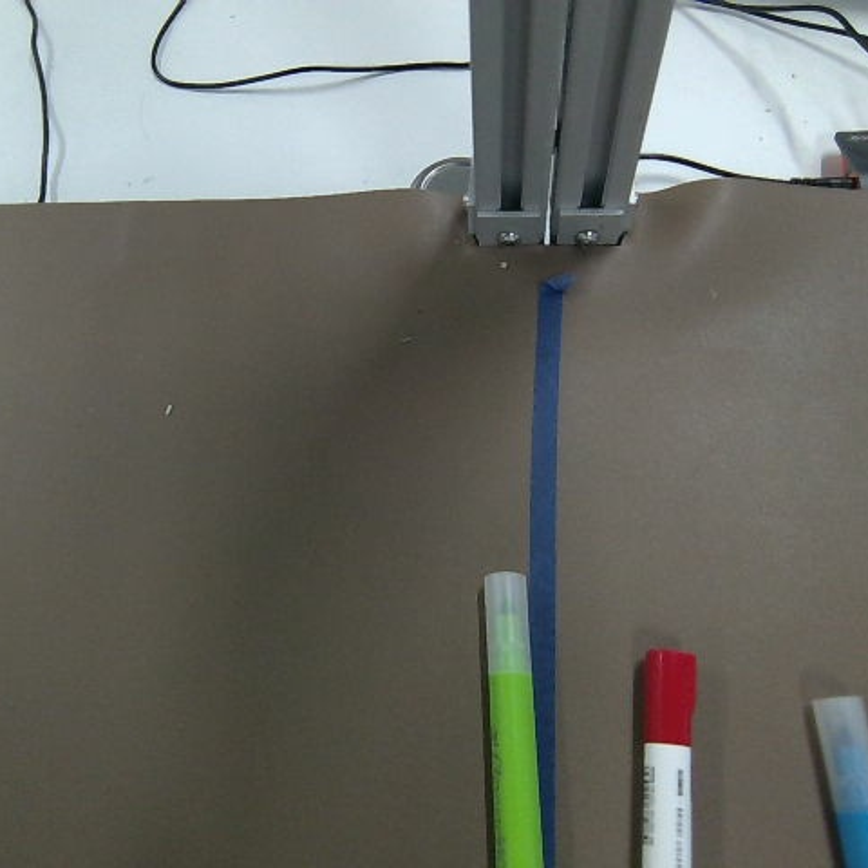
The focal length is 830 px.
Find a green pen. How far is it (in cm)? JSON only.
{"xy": [507, 613], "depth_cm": 30.3}
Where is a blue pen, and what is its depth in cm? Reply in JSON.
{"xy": [841, 718], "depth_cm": 27.6}
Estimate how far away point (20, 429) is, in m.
0.369
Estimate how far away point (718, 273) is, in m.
0.352
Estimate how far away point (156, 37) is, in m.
0.603
